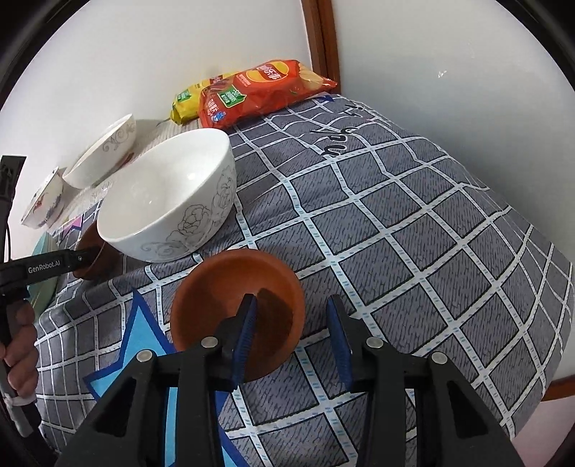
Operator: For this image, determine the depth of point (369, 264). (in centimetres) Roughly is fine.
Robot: roughly 12 cm
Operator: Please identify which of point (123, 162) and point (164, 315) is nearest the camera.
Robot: point (164, 315)
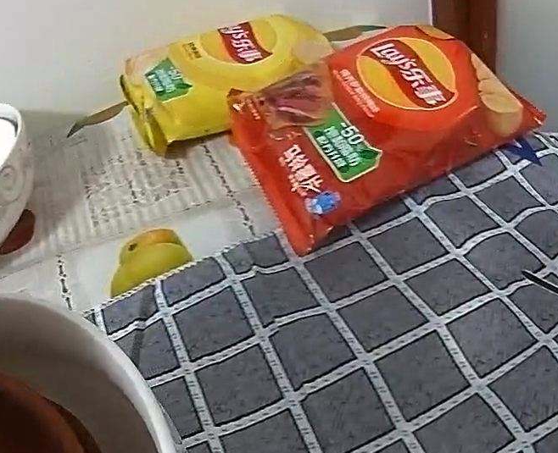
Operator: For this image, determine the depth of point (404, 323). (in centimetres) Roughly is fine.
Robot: roughly 23 cm
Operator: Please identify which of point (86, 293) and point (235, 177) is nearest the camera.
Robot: point (86, 293)
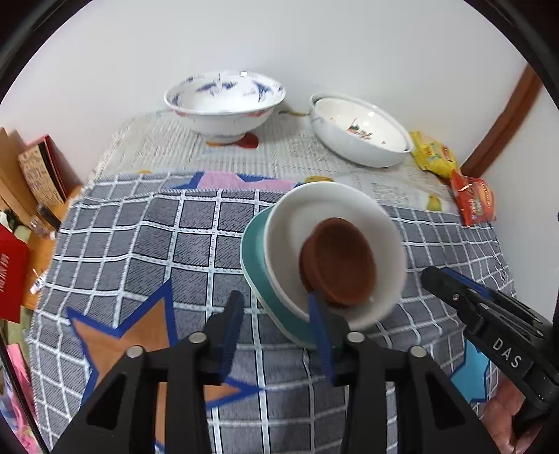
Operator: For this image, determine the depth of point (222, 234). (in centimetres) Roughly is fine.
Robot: roughly 19 cm
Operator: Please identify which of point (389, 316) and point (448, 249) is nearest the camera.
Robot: point (389, 316)
